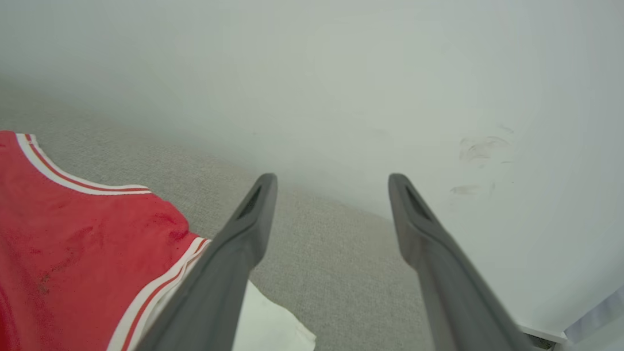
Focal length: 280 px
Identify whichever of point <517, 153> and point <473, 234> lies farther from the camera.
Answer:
point <473, 234>
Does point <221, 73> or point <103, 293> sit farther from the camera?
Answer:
point <221, 73>
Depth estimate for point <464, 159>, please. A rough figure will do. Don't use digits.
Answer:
fifty-three centimetres
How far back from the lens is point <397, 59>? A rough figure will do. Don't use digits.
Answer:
forty-six centimetres
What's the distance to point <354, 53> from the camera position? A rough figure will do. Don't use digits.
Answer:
forty-six centimetres
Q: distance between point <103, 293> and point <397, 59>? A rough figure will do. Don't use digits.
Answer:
forty-eight centimetres
